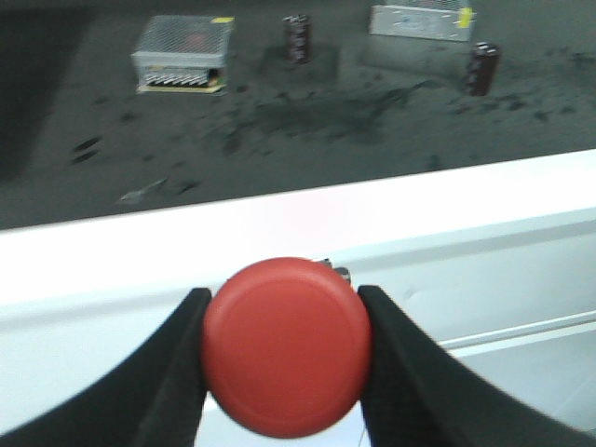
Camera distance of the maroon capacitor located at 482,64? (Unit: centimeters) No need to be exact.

The depth is 50 centimeters.

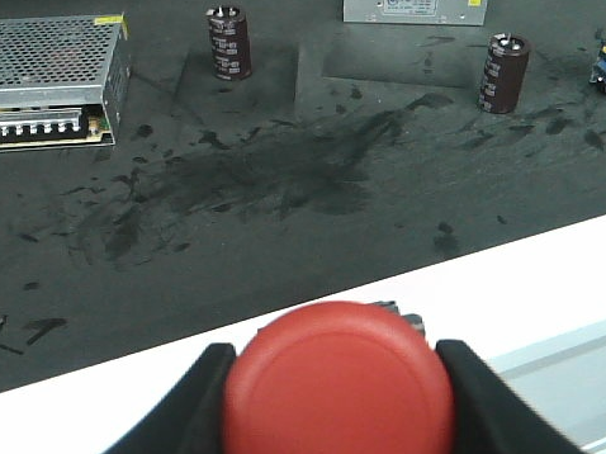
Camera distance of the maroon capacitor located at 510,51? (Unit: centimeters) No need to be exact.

The depth is 45 centimeters.

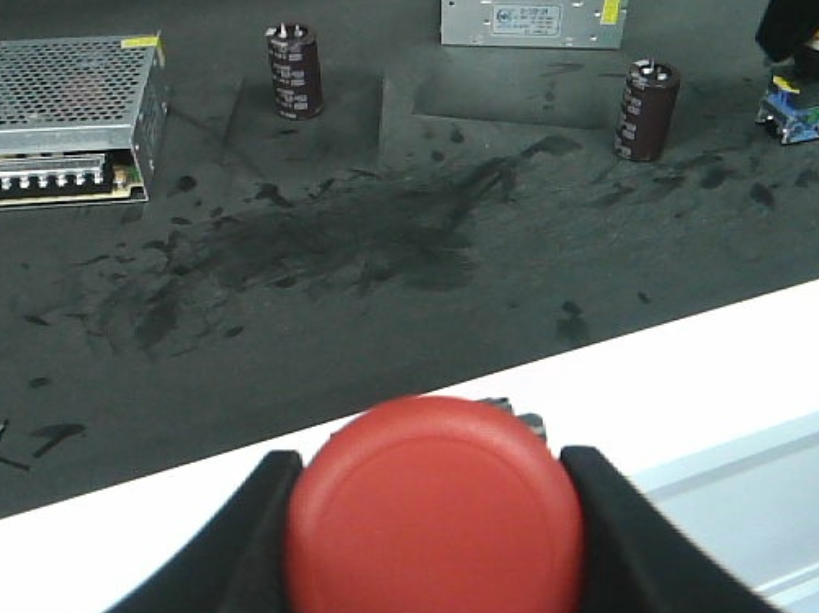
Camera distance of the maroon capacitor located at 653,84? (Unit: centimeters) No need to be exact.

The depth is 45 centimeters.

